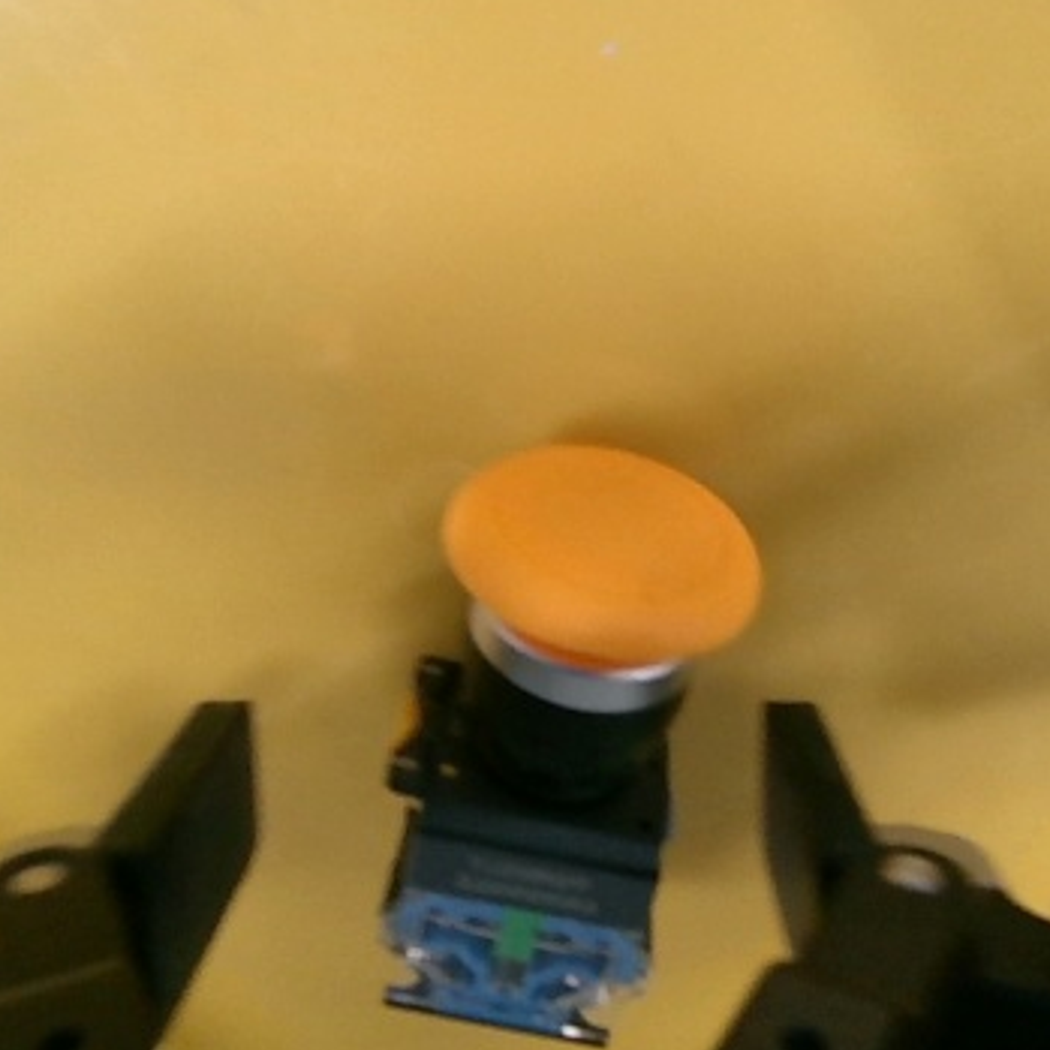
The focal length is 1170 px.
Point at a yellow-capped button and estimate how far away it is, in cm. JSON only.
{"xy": [606, 561], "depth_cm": 13.3}
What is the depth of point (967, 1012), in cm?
10.0
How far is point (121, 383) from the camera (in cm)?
15.9
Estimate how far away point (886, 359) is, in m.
0.152
